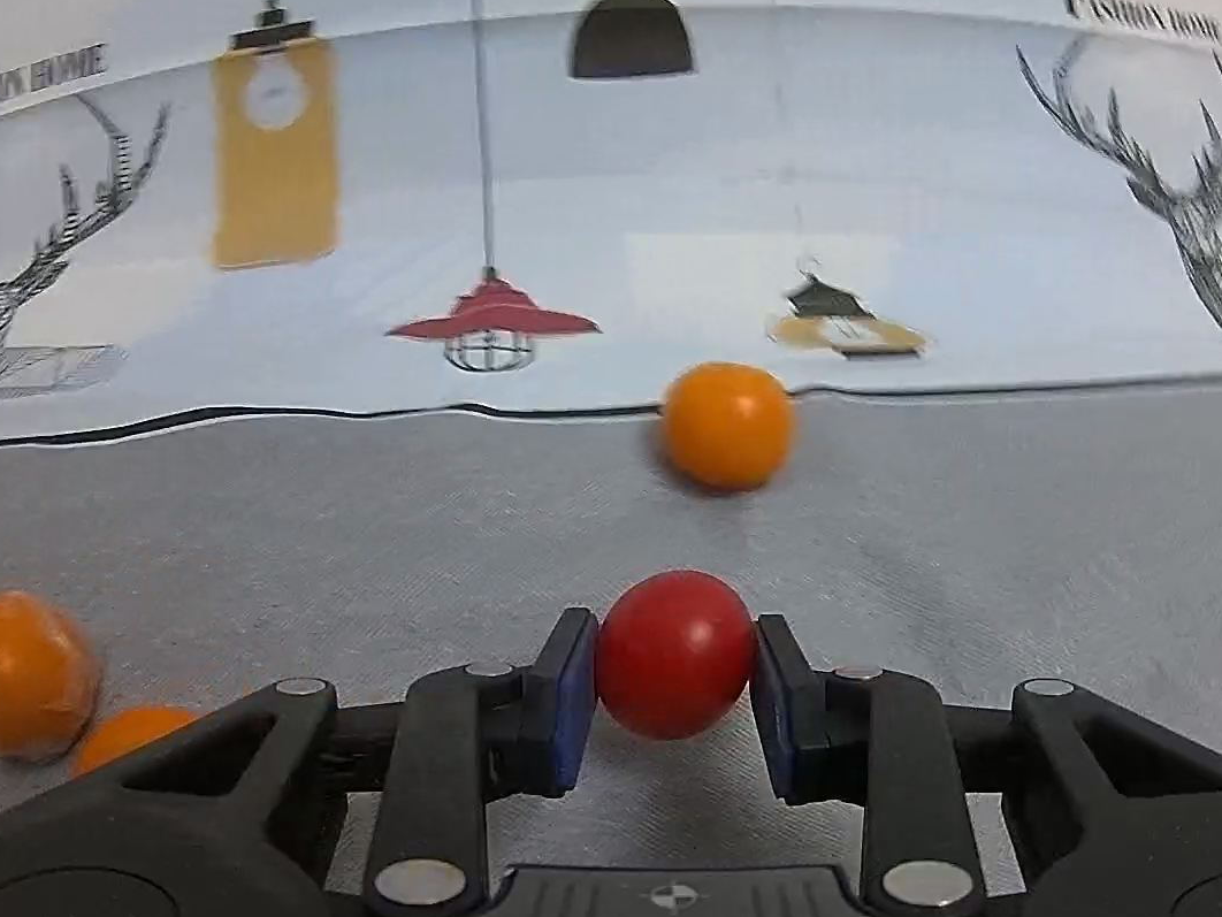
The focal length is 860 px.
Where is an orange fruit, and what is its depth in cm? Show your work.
Position in the image: (726, 417)
Edges: (662, 426), (793, 426)
Apparent size = 793 - 662 = 131 px
Actual size ≈ 3.6 cm
Depth = focal length · actual size / apparent size = 860 · 3.6 / 131 = 23.6 cm
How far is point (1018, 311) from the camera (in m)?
0.343
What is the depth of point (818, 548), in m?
0.216
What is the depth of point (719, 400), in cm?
23.0
